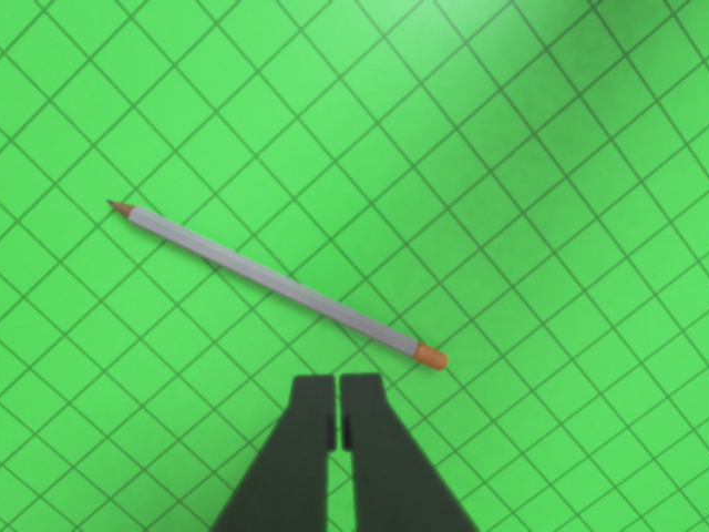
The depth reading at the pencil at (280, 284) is 6 inches.
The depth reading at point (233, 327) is 6 inches.
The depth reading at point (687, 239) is 6 inches.
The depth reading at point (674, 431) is 7 inches.
